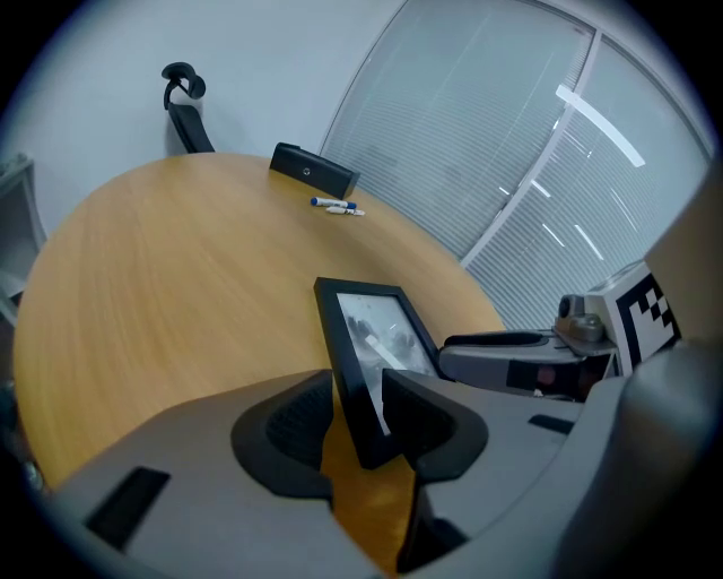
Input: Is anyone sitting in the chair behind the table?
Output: No, the chair is empty.
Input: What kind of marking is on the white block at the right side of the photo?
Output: a black and white square pattern
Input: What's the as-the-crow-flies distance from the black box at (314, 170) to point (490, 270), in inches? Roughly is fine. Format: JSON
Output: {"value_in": 32}
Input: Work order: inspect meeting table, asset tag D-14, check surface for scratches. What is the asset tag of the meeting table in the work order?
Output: D-14
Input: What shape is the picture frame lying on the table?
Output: The picture frame is rectangular.
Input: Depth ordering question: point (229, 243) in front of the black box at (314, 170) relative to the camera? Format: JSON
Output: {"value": true}
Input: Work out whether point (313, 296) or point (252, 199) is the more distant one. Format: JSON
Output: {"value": "point (252, 199)"}
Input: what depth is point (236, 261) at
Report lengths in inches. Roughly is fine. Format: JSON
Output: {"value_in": 6}
